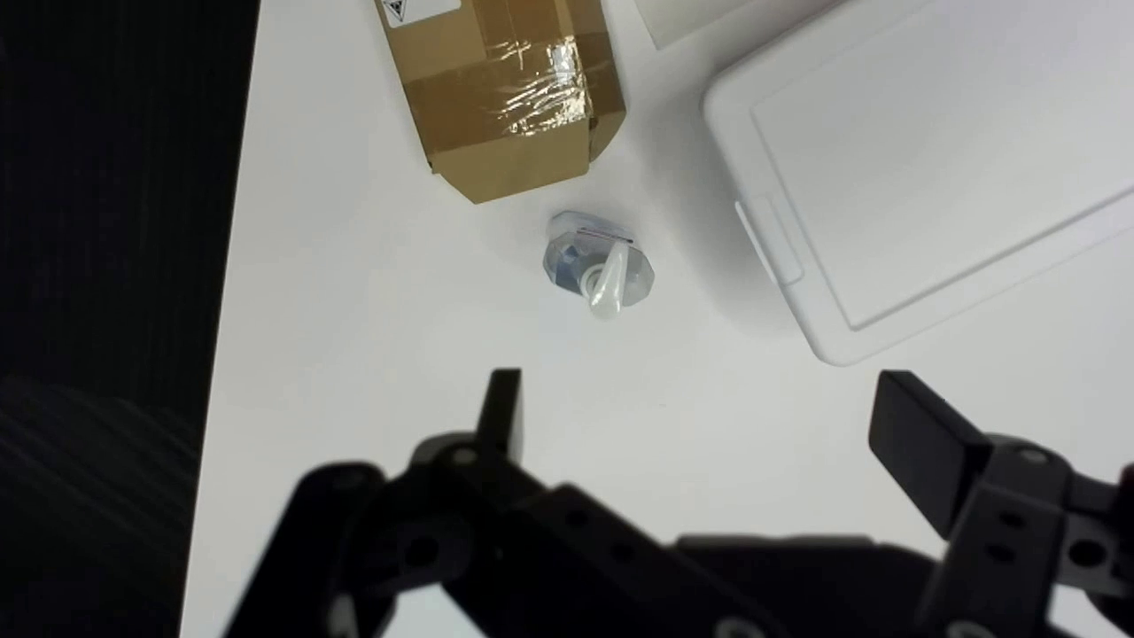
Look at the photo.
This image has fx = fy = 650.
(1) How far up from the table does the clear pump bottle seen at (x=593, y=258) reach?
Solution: 5.2 in.
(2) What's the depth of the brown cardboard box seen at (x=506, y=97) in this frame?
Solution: 17.0 in.
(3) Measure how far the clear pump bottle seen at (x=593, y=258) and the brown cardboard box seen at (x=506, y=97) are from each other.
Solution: 4.9 in.
